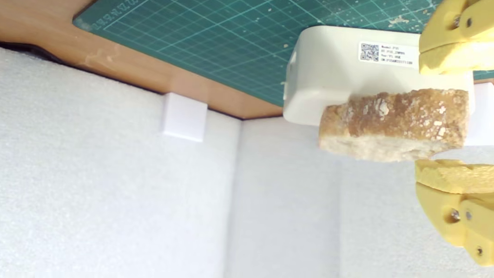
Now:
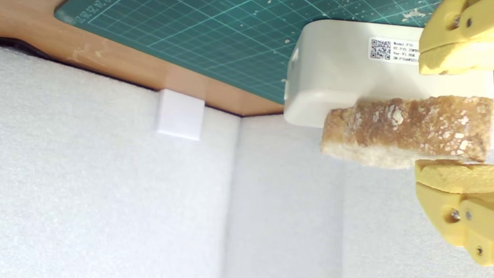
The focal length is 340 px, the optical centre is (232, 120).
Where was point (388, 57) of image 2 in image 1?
[376, 59]
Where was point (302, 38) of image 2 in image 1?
[299, 42]
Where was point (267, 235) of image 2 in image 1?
[268, 232]
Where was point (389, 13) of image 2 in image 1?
[376, 20]
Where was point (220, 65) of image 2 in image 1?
[224, 68]
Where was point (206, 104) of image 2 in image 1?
[208, 107]
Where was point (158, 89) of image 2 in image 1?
[164, 93]
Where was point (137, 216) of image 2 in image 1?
[144, 213]
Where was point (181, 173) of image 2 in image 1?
[185, 173]
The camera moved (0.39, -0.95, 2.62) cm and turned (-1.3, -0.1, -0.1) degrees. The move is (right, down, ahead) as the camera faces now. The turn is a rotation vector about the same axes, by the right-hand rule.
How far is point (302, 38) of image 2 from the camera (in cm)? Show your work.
In image 1: (299, 42)
Lens distortion: small
Without the rotation = (299, 42) rotated by (1.3, 0.1, 0.1) degrees = (300, 34)
Shift in y = 34 - 38 = -4 px, too small to triangulate
Depth by eye: about 26.7 cm
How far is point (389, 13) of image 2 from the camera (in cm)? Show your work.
In image 1: (376, 20)
Lens distortion: small
Without the rotation = (376, 20) rotated by (1.3, 0.1, 0.1) degrees = (378, 12)
Shift in x = 378 - 389 = -11 px
Pixels from centre = 378 - 232 = 146 px
Depth = (focal length * move right - pixels from centre * move ahead) / shift = (340 * 0.39 - 146 * 2.62) / (-11) = (132.6 - 382.52) / (-11) = -249.92 / (-11) = 22.7 cm
